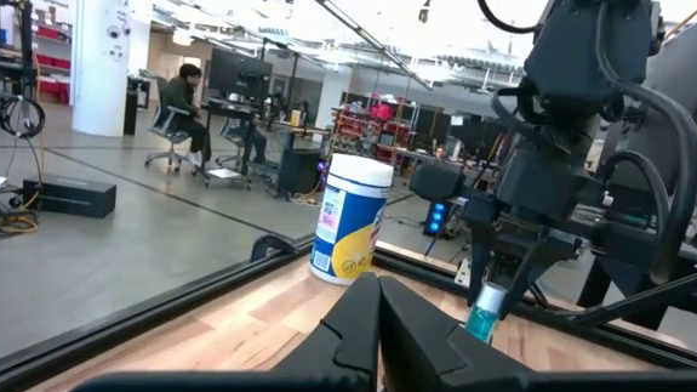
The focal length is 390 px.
Query: Is the teal tube at <484, 318> leftwards compared to the claw? True or false?
Result: false
Query: Is the teal tube at <484, 318> still farther away than 4 inches along the line the tool tip is pointing? True or false?
Result: true
Query: The teal tube at <484, 318> relative to the end effector axis, up/down, as seen from the wrist camera (inches)?
Result: down: 4.9 inches
